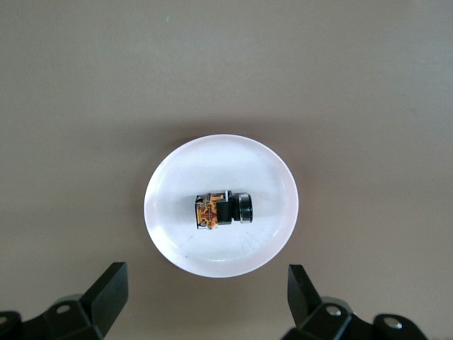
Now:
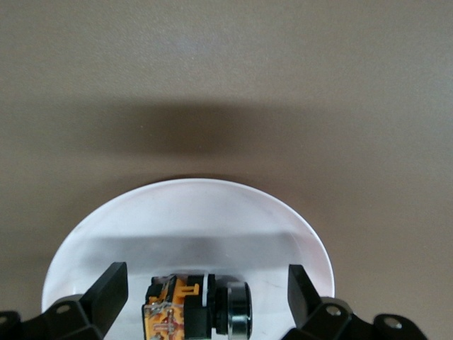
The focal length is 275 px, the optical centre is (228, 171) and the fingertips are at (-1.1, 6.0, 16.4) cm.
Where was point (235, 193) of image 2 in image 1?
[240, 144]
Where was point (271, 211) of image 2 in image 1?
[259, 153]
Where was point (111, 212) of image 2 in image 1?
[175, 157]
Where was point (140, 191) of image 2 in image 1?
[191, 143]
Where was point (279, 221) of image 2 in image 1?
[265, 159]
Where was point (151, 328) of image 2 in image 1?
[200, 216]
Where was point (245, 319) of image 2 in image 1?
[248, 210]
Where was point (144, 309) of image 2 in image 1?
[196, 204]
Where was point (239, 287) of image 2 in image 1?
[245, 196]
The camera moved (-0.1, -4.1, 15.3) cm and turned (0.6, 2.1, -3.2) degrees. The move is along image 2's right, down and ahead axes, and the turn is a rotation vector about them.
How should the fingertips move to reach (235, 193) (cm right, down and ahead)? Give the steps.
In image 1: (240, 144)
Lens distortion: small
Corrected for the turn = (240, 144) rotated by (-0.6, -2.1, 3.2) degrees = (231, 147)
Parallax in y = 147 - 193 = -46 px
Pixels from centre = 147 - 171 = -24 px
Depth = (focal length × move down - pixels from centre × move ahead) / parallax = (275 × (-4.1) - (-24) × 15.3) / (-46) = (-1127.5 - (-367.2)) / (-46) = -760.3 / (-46) = 16.5 cm
Right of the camera = (x - centre x) × depth / focal length = (235 - 228) × 16.5 / 275 = 0.4 cm
Down from the camera = (y - centre y) × depth / focal length = (193 - 171) × 16.5 / 275 = 1.3 cm
From the fingertips = (right, down, depth) - fingertips = (0.4, 1.3, 16.5) - (-1.1, 6.0, 16.4) = (1.5, -4.7, 0.1) cm
Between the fingers? no
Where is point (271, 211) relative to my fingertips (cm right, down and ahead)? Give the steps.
In image 1: (259, 153)
Lens distortion: small
Corrected for the turn = (259, 153) rotated by (-0.6, -2.1, 3.2) degrees = (250, 157)
Parallax in y = 157 - 211 = -54 px
Pixels from centre = 157 - 171 = -14 px
Depth = (focal length × move down - pixels from centre × move ahead) / parallax = (275 × (-4.1) - (-14) × 15.3) / (-54) = (-1127.5 - (-214.2)) / (-54) = -913.3 / (-54) = 16.9 cm
Right of the camera = (x - centre x) × depth / focal length = (271 - 228) × 16.9 / 275 = 2.6 cm
Down from the camera = (y - centre y) × depth / focal length = (211 - 171) × 16.9 / 275 = 2.5 cm
From the fingertips = (right, down, depth) - fingertips = (2.6, 2.5, 16.9) - (-1.1, 6.0, 16.4) = (3.7, -3.5, 0.5) cm
Between the fingers? no
